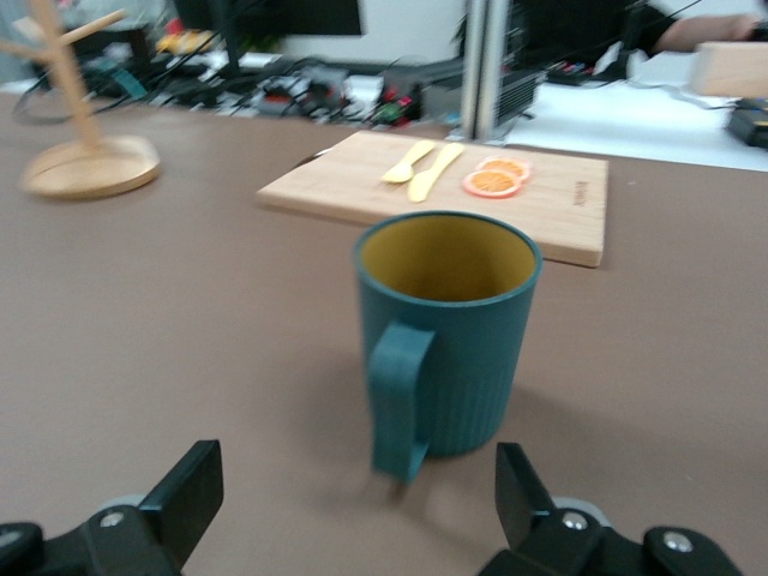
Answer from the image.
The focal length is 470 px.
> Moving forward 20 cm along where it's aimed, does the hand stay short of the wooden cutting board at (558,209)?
yep
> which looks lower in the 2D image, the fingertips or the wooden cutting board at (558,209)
the fingertips
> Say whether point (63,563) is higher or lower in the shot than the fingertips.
lower
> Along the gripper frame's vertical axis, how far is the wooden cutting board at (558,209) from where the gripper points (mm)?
117 mm up
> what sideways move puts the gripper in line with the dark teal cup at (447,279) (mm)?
42 mm to the right
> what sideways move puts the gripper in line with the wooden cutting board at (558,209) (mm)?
171 mm to the right
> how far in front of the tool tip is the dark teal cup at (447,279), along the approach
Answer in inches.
3.6 in
